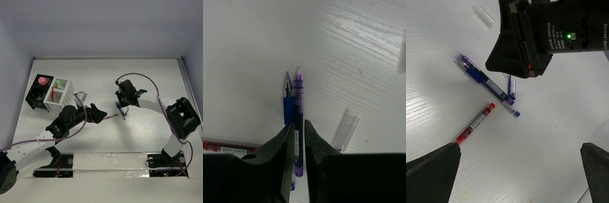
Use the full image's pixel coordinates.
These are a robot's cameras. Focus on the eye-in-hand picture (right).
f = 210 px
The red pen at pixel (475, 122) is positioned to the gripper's left.
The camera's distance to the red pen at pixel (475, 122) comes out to 0.299 m.
